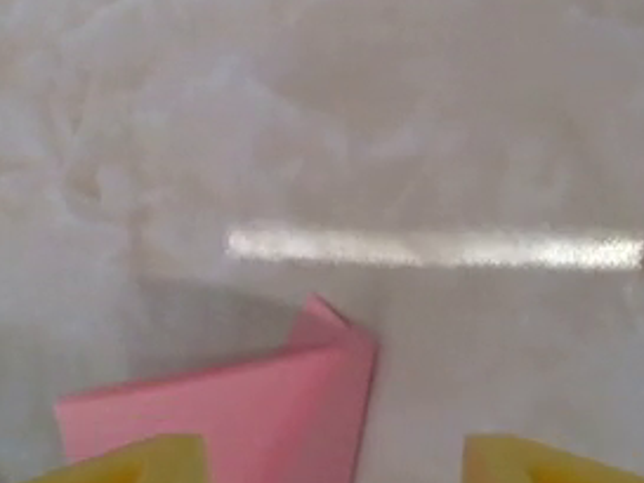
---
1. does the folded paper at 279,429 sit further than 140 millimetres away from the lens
Yes
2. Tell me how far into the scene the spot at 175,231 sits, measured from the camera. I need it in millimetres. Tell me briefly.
Depth: 242 millimetres.
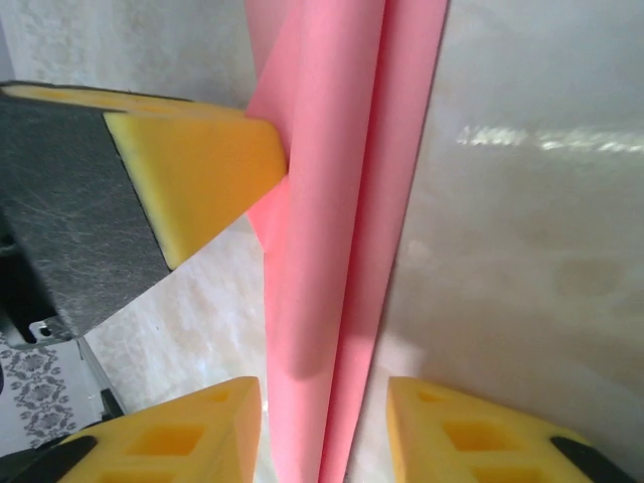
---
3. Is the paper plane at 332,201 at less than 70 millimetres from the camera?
No
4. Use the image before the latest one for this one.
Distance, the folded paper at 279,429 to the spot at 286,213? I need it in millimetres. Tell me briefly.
Roughly 51 millimetres.
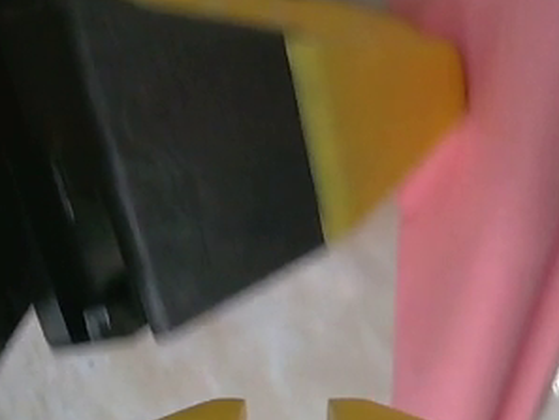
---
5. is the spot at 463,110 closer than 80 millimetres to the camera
No
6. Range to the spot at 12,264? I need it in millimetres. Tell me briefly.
About 107 millimetres from the camera.
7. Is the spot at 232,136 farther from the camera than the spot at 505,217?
No
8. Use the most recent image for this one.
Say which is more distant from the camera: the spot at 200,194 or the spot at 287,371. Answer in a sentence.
The farther one is the spot at 287,371.
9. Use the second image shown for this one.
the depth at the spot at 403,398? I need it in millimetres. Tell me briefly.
Approximately 79 millimetres.
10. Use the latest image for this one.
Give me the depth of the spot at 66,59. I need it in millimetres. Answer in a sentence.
I'd say 96 millimetres.
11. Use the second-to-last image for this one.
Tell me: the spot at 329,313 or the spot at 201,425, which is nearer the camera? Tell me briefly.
Looks like the spot at 201,425.
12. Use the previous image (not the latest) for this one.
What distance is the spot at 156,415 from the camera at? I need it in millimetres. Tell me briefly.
Looks like 71 millimetres.
